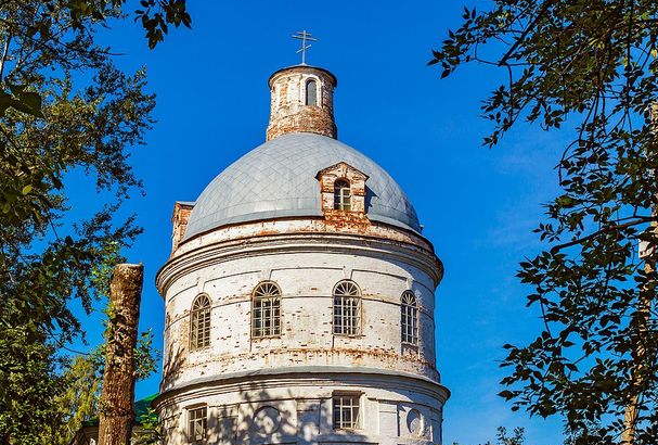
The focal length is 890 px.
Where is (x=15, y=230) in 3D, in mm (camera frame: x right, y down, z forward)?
(-7015, 182, 20022)

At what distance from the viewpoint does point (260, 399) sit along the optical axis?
24.2 metres

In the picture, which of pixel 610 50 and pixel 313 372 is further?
pixel 313 372

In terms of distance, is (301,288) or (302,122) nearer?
(301,288)

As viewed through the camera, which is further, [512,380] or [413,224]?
[413,224]

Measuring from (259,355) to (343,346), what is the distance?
232 cm

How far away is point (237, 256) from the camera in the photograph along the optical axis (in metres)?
25.7

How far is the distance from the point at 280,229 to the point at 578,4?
1796cm

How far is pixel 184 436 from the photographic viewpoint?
25.4 metres

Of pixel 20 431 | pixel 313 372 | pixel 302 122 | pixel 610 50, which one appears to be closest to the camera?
pixel 610 50

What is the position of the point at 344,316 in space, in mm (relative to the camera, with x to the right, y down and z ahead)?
(424, 2619, 24976)

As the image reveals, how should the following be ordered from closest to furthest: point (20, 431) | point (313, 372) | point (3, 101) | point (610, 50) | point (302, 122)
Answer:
point (3, 101), point (610, 50), point (20, 431), point (313, 372), point (302, 122)

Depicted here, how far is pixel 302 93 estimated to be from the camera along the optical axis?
3081cm

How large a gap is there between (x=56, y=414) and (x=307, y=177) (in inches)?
390

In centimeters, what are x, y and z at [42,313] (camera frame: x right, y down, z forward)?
(-285, 90, 891)

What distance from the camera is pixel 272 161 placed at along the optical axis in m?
27.5

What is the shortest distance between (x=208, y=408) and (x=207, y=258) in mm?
4317

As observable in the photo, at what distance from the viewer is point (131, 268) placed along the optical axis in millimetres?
15001

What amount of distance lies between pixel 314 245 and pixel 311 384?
3.90 m

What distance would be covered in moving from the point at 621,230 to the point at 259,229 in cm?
1839

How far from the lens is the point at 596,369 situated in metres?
7.88

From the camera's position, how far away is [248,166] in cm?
2766

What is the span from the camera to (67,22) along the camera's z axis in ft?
57.4
